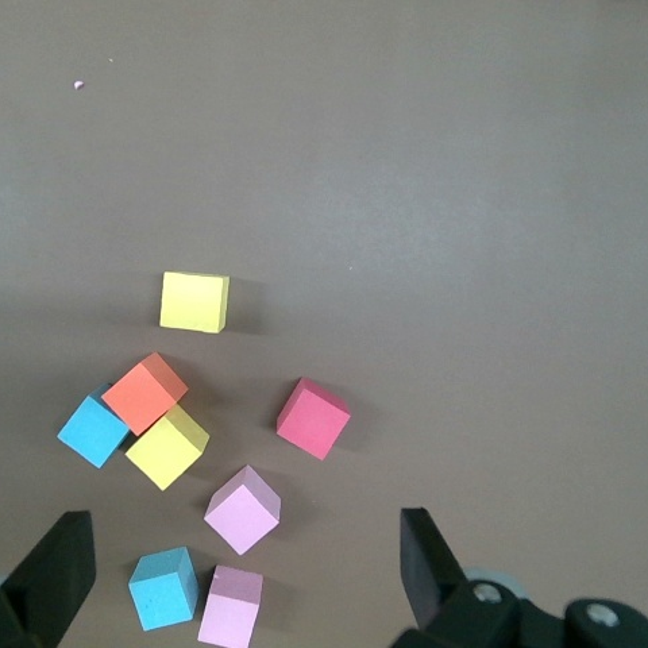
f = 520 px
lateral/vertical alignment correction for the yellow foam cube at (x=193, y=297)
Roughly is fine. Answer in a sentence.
I'd say 0.08 meters to the left and 0.04 meters up.
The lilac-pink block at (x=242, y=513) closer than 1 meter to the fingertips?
yes
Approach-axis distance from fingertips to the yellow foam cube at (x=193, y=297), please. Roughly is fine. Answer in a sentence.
I'd say 0.39 meters.
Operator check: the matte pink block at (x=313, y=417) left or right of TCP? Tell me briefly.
Right for the matte pink block at (x=313, y=417).
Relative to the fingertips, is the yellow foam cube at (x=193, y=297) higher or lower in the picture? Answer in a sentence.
In the picture, the yellow foam cube at (x=193, y=297) appears higher than the fingertips.
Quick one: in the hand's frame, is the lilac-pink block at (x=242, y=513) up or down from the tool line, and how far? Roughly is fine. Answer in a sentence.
The gripper's vertical error to the lilac-pink block at (x=242, y=513), expressed in its own frame, is 0.19 meters down.
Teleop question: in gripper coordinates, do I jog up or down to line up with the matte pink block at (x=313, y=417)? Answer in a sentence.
To aim directly at the matte pink block at (x=313, y=417), the end effector must shift, in its own frame, down.
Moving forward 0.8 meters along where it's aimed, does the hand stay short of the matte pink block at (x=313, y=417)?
no
